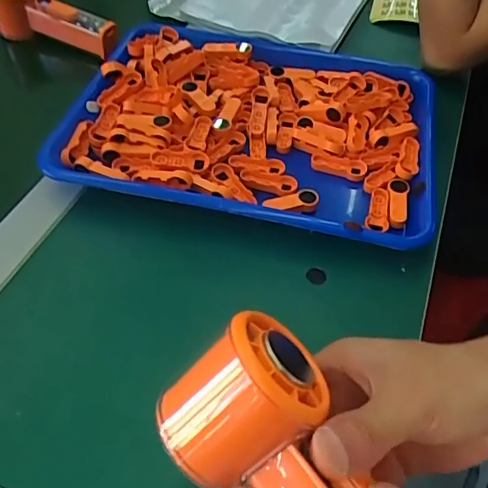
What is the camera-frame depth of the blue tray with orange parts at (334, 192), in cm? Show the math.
Edge pixels: (39, 149), (435, 230)
Real size parallel to the image plane: about 37.5 cm
Apparent size = sqrt((435 - 39)^2 + (230 - 149)^2) = 404 px
Focal length: about 530 px
Distance from the camera = focal length * real size / apparent size = 530 * 37.5 / 404 = 49.2 cm
